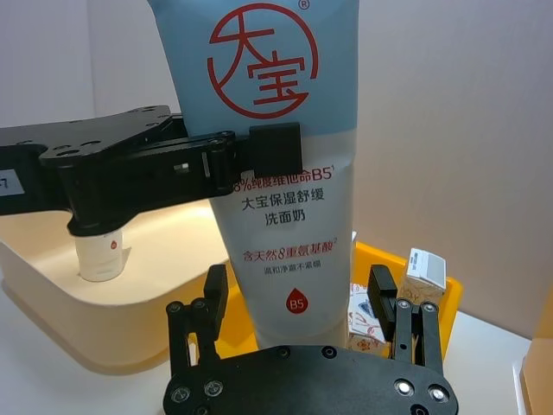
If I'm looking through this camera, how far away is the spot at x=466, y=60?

Approximately 36.6 centimeters.

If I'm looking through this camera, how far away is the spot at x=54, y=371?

Approximately 28.5 centimeters.

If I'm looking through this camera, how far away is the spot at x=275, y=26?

Approximately 10.2 centimeters.

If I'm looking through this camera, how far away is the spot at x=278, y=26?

Approximately 10.2 centimeters.

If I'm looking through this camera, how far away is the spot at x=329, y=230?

Approximately 13.6 centimeters.

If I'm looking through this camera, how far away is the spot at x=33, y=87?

Approximately 62.0 centimeters.

